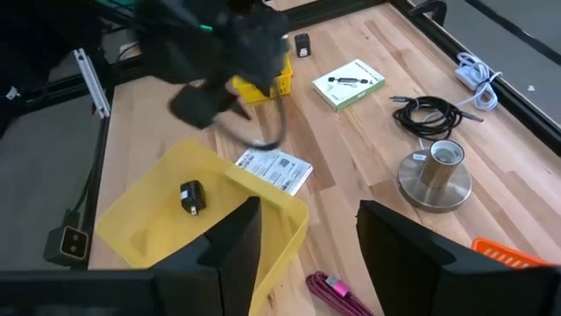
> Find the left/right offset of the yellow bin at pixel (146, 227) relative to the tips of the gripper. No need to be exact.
Left: 24 centimeters.
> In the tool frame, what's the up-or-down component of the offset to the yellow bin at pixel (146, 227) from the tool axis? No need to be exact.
Down: 21 centimeters.
